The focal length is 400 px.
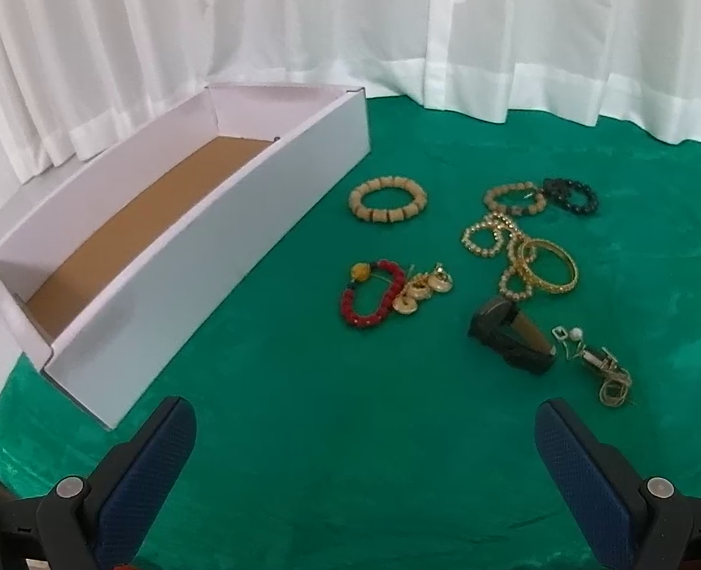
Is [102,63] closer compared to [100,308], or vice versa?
[100,308]

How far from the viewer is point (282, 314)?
0.370 meters

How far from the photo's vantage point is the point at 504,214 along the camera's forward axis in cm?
43.0

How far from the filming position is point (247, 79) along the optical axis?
690 millimetres

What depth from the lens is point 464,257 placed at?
392 millimetres

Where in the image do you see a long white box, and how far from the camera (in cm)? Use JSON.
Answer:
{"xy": [211, 252], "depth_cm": 35.8}

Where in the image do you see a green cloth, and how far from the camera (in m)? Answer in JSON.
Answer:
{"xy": [368, 442], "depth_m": 0.273}

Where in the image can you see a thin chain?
(606, 370)

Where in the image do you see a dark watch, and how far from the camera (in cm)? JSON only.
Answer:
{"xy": [511, 335], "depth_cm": 30.2}

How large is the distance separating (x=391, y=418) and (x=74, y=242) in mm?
510

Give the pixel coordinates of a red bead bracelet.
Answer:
[372, 293]

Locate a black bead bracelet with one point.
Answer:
(571,195)

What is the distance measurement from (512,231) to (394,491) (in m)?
0.293

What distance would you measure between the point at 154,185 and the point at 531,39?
26.35 inches

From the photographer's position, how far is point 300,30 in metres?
0.578

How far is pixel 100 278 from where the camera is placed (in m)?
0.444

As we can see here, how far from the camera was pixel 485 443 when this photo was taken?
0.259m

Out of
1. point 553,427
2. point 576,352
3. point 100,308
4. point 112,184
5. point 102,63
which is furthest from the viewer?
point 102,63

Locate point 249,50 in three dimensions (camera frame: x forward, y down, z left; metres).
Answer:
(0.647, -0.439, 0.192)

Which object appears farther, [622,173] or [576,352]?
[622,173]

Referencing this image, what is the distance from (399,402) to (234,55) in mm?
686

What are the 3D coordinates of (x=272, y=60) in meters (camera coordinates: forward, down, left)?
(0.644, -0.408, 0.145)

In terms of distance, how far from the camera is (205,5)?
0.567 meters
